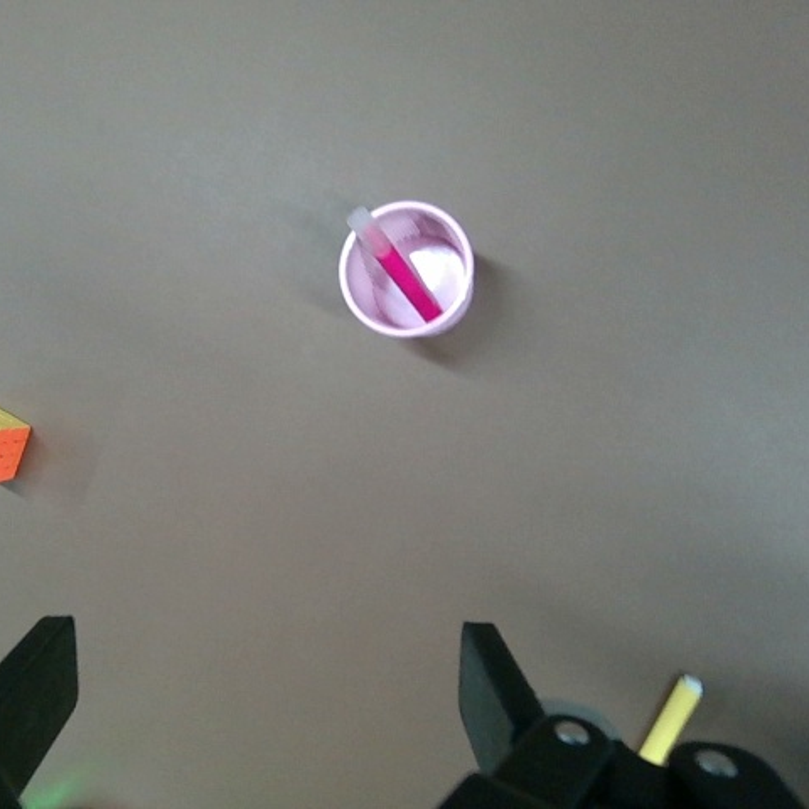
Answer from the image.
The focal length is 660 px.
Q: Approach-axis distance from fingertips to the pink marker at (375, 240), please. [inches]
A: 11.4 inches
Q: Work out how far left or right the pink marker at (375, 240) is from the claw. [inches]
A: Right: 2.1 inches
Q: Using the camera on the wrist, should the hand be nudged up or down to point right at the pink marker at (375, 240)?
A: Up
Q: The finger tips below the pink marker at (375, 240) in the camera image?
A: Yes
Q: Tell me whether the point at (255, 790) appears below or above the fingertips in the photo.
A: Below
